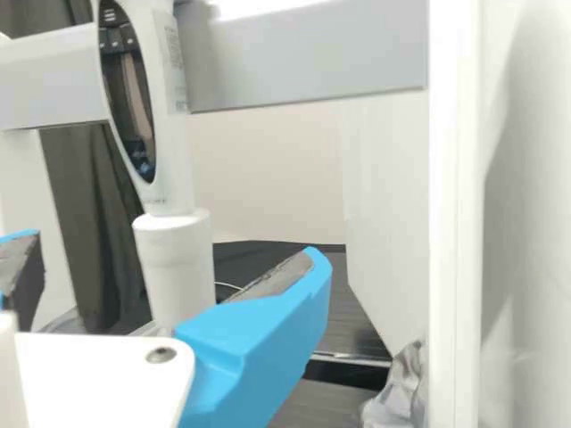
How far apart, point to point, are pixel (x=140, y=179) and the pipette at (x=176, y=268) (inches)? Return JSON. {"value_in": 1.9}
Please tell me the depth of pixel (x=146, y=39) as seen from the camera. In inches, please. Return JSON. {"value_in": 6.9}
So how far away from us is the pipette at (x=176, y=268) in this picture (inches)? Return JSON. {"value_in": 7.6}
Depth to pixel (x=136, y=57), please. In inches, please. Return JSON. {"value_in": 7.0}
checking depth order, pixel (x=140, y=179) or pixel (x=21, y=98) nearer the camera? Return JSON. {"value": "pixel (x=140, y=179)"}
